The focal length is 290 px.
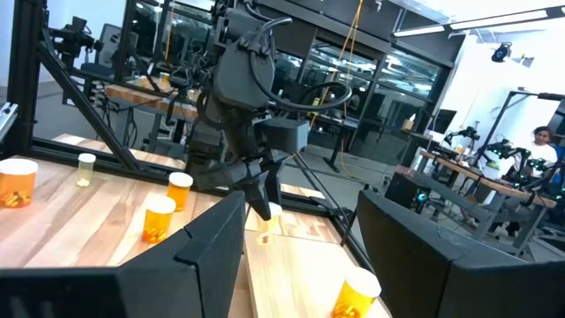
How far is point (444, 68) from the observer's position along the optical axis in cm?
482.0

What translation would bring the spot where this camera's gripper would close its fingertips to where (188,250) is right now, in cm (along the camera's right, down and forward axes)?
(-3.1, 0.2, -4.6)

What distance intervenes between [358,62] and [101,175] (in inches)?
186.50

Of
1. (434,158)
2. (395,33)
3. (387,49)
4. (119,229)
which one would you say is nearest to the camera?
(119,229)

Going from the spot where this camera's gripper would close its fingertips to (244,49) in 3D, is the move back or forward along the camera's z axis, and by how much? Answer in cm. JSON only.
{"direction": "forward", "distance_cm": 18.4}

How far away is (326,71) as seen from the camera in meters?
4.761

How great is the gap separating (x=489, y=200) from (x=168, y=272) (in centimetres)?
384.0

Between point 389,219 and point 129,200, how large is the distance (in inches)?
23.15

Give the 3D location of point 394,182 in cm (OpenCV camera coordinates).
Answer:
(147.6, 33.5, 373.9)

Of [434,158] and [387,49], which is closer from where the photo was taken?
[434,158]

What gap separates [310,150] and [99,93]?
387.8 centimetres

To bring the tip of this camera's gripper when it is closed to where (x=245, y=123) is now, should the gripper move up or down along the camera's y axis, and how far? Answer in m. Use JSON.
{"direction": "up", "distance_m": 0.061}

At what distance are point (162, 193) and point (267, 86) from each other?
0.435 metres

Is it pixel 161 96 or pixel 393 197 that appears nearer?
pixel 161 96

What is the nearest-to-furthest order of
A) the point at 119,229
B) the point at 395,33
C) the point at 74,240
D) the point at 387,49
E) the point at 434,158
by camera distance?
the point at 74,240 → the point at 119,229 → the point at 434,158 → the point at 395,33 → the point at 387,49

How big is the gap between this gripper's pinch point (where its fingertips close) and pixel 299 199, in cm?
69.9

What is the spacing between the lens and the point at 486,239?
3127 mm

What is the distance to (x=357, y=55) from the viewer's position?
15.483ft

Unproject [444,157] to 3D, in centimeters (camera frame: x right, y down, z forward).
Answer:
(200.7, 1.2, 350.2)

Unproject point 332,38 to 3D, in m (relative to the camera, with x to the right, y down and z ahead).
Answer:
(0.825, -1.907, 4.614)

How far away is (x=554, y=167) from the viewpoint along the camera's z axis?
276.0cm

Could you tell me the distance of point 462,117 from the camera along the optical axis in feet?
15.001

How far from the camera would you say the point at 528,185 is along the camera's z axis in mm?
2790

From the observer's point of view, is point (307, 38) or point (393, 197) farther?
point (307, 38)

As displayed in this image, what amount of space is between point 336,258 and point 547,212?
364.9 cm

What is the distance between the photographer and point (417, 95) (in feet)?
16.151

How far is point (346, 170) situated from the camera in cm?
488.6
